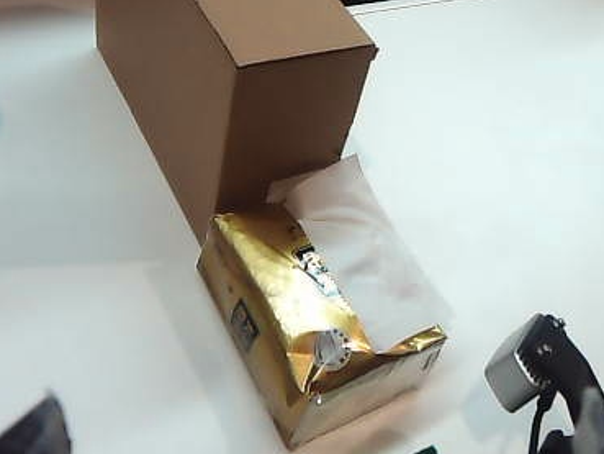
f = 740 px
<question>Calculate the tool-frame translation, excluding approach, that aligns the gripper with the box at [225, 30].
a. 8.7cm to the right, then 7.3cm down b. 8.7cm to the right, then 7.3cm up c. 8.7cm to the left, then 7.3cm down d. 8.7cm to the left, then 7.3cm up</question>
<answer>c</answer>
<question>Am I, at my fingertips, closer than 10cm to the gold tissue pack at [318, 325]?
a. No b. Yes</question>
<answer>a</answer>
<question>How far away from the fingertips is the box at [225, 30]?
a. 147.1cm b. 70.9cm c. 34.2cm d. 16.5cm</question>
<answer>c</answer>
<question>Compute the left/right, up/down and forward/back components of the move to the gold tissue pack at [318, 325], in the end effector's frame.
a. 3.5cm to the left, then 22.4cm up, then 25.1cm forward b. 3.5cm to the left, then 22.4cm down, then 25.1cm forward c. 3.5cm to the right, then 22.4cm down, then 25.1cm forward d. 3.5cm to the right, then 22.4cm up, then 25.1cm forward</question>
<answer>b</answer>
